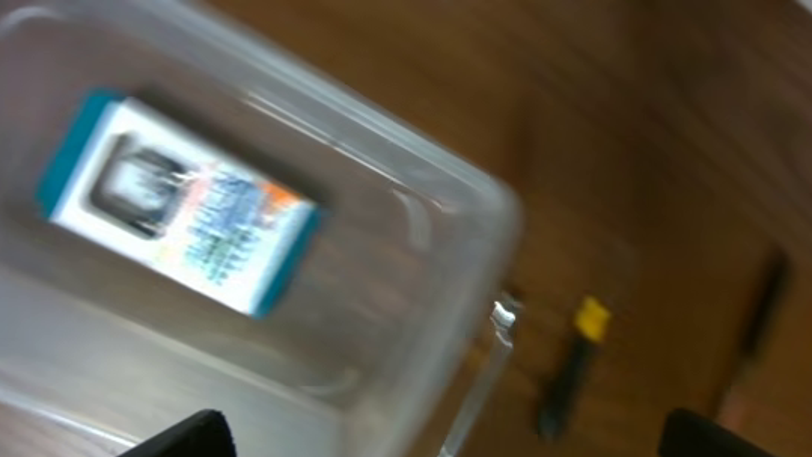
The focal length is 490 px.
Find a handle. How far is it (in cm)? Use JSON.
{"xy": [506, 309], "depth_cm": 34.2}
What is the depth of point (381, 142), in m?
0.318
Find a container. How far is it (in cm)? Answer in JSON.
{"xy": [98, 346], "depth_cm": 30.2}
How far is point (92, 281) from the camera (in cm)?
29.9
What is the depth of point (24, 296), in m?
0.293
